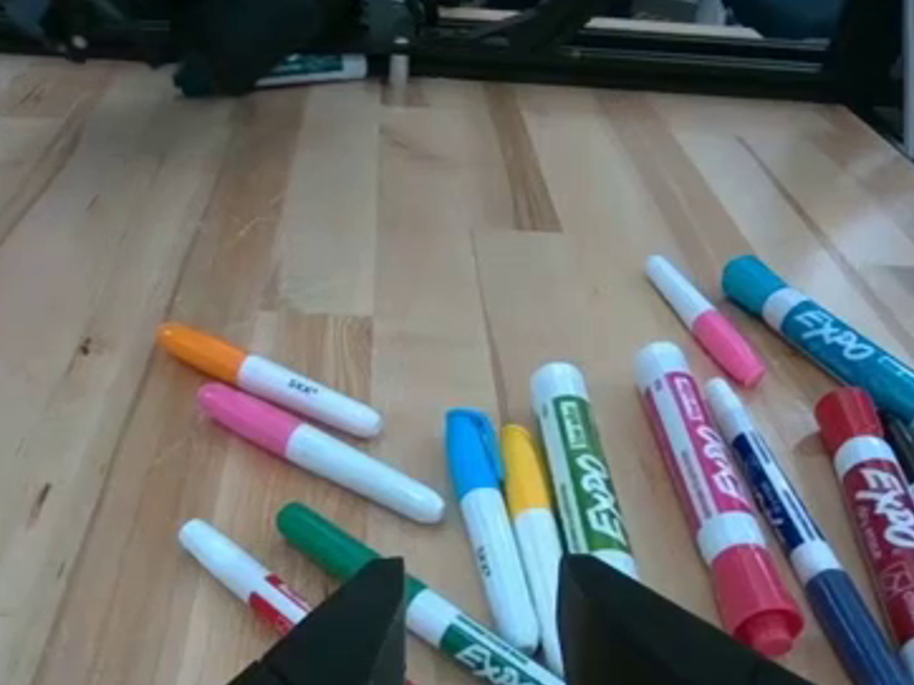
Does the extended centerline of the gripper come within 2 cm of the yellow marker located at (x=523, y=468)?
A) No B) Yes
A
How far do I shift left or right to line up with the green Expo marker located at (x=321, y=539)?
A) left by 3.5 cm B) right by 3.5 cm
A
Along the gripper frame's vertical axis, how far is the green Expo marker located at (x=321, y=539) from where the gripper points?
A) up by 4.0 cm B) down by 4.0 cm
B
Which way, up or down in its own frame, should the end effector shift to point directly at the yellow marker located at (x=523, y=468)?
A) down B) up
A
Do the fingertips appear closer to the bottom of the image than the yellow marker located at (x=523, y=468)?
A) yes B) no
A
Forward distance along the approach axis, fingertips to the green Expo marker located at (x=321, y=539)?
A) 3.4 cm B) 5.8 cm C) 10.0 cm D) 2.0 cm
C
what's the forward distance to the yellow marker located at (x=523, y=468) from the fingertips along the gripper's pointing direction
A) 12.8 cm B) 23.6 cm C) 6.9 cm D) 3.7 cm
A
